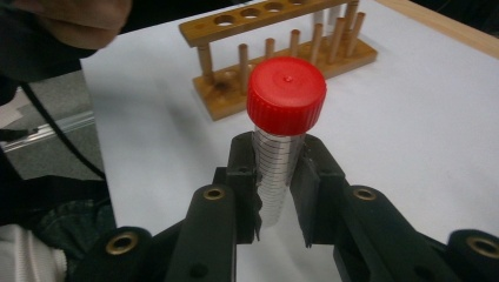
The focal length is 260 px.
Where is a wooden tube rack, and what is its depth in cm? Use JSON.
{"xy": [340, 53], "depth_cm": 33.4}
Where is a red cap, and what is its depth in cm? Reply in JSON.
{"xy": [286, 85], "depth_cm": 6.4}
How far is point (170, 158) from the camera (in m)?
0.258
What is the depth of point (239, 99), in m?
0.290
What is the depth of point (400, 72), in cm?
33.4
